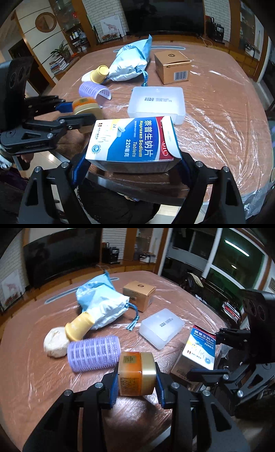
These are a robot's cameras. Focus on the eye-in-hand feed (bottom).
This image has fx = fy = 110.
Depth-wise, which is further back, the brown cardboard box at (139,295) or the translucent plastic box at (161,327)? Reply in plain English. The brown cardboard box sits farther back.
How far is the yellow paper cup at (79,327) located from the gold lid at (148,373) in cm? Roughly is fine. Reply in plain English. Approximately 11 cm.
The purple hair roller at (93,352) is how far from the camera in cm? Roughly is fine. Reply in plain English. I'd say 12 cm.
